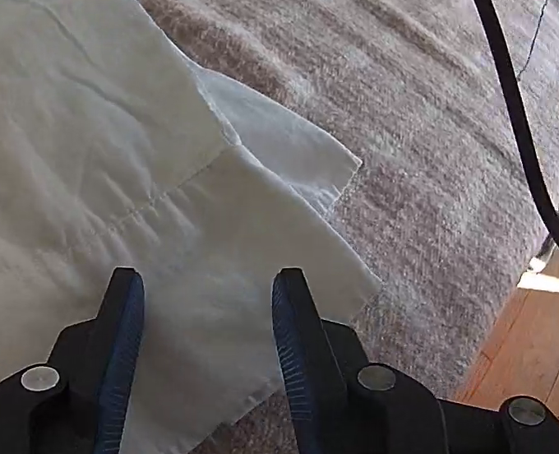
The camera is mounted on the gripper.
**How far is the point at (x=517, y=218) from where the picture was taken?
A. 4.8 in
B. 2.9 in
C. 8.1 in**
C.

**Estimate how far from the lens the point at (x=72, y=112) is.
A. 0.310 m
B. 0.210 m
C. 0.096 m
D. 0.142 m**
D.

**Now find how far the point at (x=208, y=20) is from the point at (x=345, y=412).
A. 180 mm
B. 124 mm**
A.

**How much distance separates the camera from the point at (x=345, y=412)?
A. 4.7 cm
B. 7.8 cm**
B.

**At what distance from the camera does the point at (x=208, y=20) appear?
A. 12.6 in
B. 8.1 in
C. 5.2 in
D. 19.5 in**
B.

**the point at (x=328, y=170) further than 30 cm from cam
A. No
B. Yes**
A.

